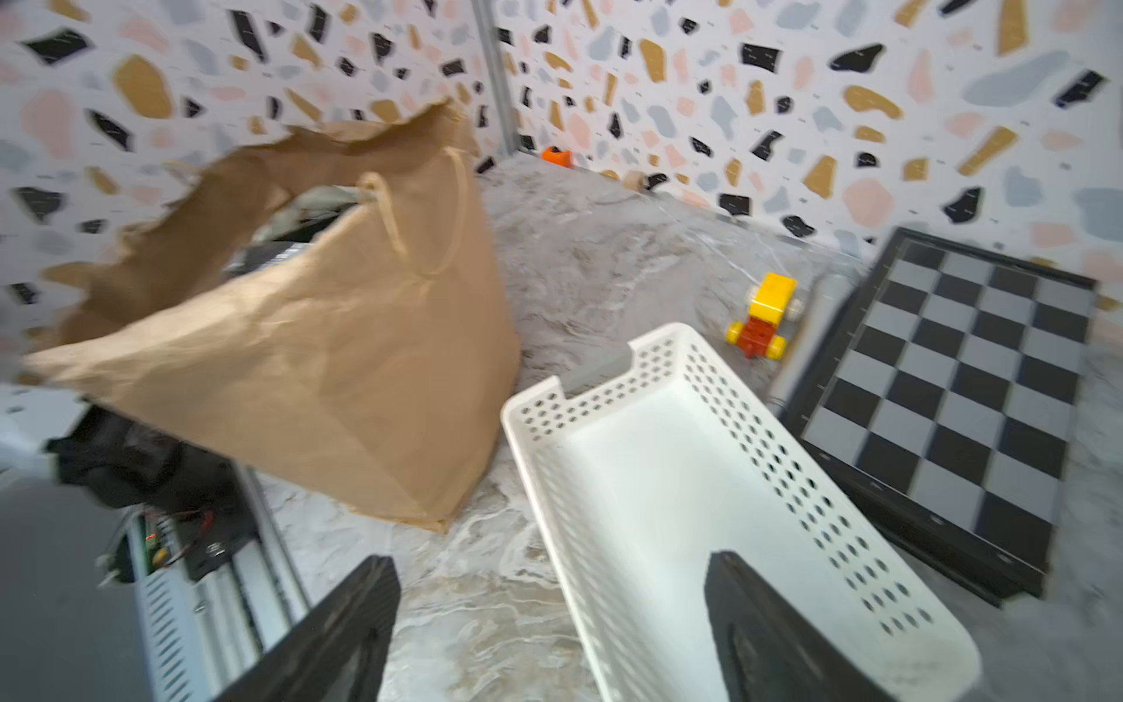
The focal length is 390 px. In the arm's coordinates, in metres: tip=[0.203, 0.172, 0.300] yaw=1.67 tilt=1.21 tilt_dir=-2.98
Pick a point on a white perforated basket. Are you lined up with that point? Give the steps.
White perforated basket: pixel (664, 474)
Going straight down, the gripper lands at: (611, 674)
Offset right in the picture ≈ 0.063 m
Offset up in the picture ≈ 0.151 m
Picture right, in the arm's axes = (cos(yaw), sin(yaw)) = (cos(1.67), sin(1.67)) = (-0.099, 0.995)
Picture up, in the arm's axes = (-sin(yaw), cos(yaw)) = (-0.995, -0.099)
Move = offset right × picture right + offset up × picture up = 0.063 × (-0.099, 0.995) + 0.151 × (-0.995, -0.099) = (-0.156, 0.048) m
Target = tip + move = (0.203, 0.172) + (-0.156, 0.048) = (0.047, 0.220) m
Distance to move = √((-0.156)² + 0.048²) = 0.163 m
Lined up (within 0.02 m)? 0.163 ≥ 0.02, so no
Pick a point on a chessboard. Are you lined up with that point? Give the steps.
Chessboard: pixel (933, 405)
Going straight down, the gripper lands at: (611, 674)
Offset right in the picture ≈ 0.304 m
Offset up in the picture ≈ 0.178 m
Picture right, in the arm's axes = (cos(yaw), sin(yaw)) = (cos(1.67), sin(1.67)) = (-0.099, 0.995)
Picture up, in the arm's axes = (-sin(yaw), cos(yaw)) = (-0.995, -0.099)
Move = offset right × picture right + offset up × picture up = 0.304 × (-0.099, 0.995) + 0.178 × (-0.995, -0.099) = (-0.207, 0.285) m
Target = tip + move = (0.203, 0.172) + (-0.207, 0.285) = (-0.004, 0.457) m
Distance to move = √((-0.207)² + 0.285²) = 0.352 m
Lined up (within 0.02 m)? 0.352 ≥ 0.02, so no
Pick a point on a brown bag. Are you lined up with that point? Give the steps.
Brown bag: pixel (337, 369)
Going straight down, the gripper lands at: (611, 674)
Offset right in the picture ≈ -0.149 m
Offset up in the picture ≈ 0.129 m
Picture right, in the arm's axes = (cos(yaw), sin(yaw)) = (cos(1.67), sin(1.67)) = (-0.099, 0.995)
Picture up, in the arm's axes = (-sin(yaw), cos(yaw)) = (-0.995, -0.099)
Move = offset right × picture right + offset up × picture up = -0.149 × (-0.099, 0.995) + 0.129 × (-0.995, -0.099) = (-0.114, -0.161) m
Target = tip + move = (0.203, 0.172) + (-0.114, -0.161) = (0.089, 0.011) m
Distance to move = √((-0.114)² + (-0.161)²) = 0.197 m
Lined up (within 0.02 m)? 0.197 ≥ 0.02, so no
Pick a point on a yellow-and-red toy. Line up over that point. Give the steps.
Yellow-and-red toy: pixel (750, 334)
Going straight down, the gripper lands at: (611, 674)
Offset right in the picture ≈ 0.182 m
Offset up in the picture ≈ 0.285 m
Picture right, in the arm's axes = (cos(yaw), sin(yaw)) = (cos(1.67), sin(1.67)) = (-0.099, 0.995)
Picture up, in the arm's axes = (-sin(yaw), cos(yaw)) = (-0.995, -0.099)
Move = offset right × picture right + offset up × picture up = 0.182 × (-0.099, 0.995) + 0.285 × (-0.995, -0.099) = (-0.302, 0.153) m
Target = tip + move = (0.203, 0.172) + (-0.302, 0.153) = (-0.099, 0.325) m
Distance to move = √((-0.302)² + 0.153²) = 0.339 m
Lined up before moving (within 0.02 m)? 0.339 ≥ 0.02, so no
